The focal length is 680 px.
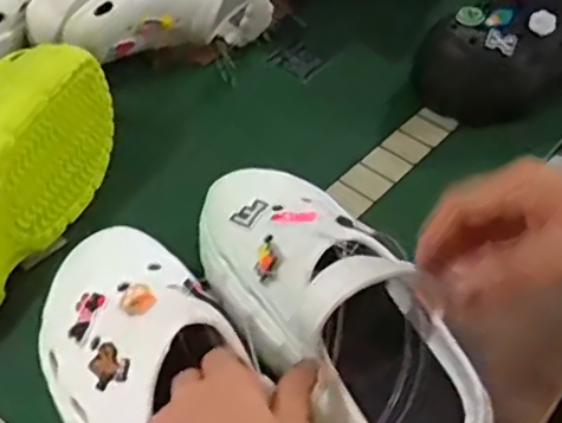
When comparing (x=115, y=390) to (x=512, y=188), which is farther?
(x=115, y=390)

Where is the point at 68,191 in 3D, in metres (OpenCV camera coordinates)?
(-0.167, -0.016, 0.528)

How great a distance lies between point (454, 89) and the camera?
26.70 inches

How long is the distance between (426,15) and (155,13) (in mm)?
405

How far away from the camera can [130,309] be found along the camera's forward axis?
0.382 m

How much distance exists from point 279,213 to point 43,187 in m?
0.187

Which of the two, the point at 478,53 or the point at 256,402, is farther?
the point at 478,53

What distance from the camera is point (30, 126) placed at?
1.549 ft

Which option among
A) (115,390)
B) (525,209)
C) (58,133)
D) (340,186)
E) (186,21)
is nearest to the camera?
(525,209)

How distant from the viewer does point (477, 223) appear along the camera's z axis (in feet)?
1.021

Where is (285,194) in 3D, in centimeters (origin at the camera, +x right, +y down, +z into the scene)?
(0.3, -1.2, 47.3)

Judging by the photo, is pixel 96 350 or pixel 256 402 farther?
pixel 96 350

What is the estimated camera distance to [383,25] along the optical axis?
860mm

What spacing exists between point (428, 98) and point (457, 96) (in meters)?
0.028

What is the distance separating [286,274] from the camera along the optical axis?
1.310ft

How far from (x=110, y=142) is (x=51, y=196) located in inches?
3.04

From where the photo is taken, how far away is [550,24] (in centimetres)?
66.3

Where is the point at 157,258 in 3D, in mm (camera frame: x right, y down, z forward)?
(-77, 30, 427)

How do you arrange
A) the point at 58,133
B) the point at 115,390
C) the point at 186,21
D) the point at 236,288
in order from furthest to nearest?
the point at 186,21 > the point at 58,133 > the point at 236,288 > the point at 115,390

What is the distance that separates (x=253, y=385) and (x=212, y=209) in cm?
17.7

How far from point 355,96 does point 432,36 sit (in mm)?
99

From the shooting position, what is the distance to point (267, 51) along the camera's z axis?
73.1 cm

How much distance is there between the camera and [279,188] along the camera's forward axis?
0.478m
